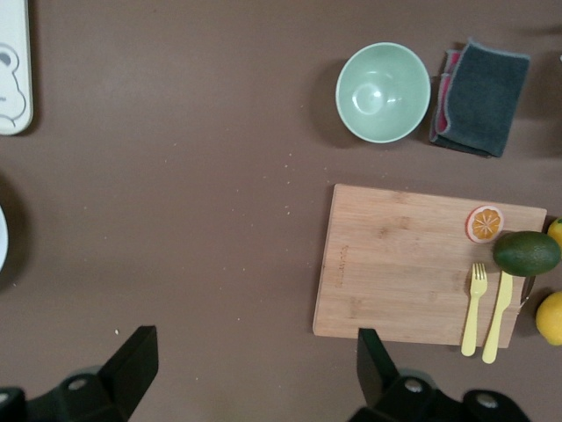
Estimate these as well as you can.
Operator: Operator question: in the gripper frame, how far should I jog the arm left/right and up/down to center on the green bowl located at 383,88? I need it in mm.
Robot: 148 mm to the right, then 191 mm up
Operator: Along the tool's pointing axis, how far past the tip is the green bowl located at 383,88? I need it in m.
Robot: 0.315 m
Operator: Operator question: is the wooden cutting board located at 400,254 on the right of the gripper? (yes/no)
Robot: yes
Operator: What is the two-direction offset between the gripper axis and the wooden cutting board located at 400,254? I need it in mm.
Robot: 190 mm to the right, then 43 mm down
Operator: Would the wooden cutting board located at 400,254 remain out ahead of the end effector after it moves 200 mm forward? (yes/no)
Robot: yes
